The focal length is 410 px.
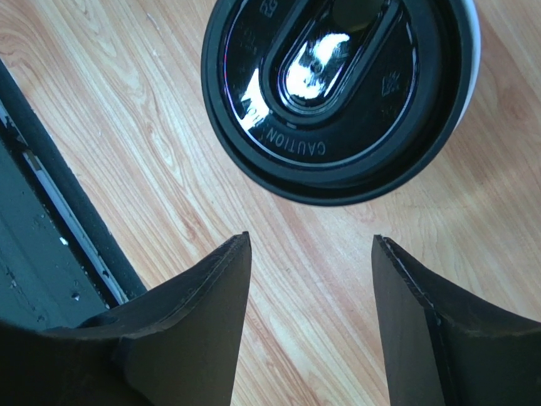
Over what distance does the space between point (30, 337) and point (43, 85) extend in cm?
30.8

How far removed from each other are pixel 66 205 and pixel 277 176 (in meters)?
0.243

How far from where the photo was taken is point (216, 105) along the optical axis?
132 mm

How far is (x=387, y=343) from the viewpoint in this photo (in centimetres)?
11.5

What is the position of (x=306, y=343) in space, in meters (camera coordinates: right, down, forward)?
(0.024, 0.091, 0.262)

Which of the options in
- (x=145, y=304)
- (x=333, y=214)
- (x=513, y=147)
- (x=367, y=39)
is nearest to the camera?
(x=145, y=304)

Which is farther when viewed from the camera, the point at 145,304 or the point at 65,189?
the point at 65,189

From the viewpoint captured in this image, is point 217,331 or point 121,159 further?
point 121,159

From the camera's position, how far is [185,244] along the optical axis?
0.282 meters

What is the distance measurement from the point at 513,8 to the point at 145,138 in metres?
0.229

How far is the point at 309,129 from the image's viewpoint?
0.123 meters

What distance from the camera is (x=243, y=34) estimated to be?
0.409 ft

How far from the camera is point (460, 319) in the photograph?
0.231ft

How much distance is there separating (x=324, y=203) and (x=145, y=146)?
183 mm

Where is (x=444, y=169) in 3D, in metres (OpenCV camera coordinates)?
(0.095, -0.018, 0.212)

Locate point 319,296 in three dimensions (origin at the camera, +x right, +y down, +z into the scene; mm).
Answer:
(31, 59, 253)

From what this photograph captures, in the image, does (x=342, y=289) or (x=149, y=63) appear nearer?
(x=342, y=289)

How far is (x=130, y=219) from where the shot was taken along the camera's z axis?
0.295m

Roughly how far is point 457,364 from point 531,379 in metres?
0.016

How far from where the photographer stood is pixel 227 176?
0.261m

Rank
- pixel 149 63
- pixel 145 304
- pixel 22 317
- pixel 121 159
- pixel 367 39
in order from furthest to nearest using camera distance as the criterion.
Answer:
1. pixel 22 317
2. pixel 121 159
3. pixel 149 63
4. pixel 367 39
5. pixel 145 304

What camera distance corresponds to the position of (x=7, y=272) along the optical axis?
341 mm

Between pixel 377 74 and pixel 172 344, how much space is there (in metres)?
0.088
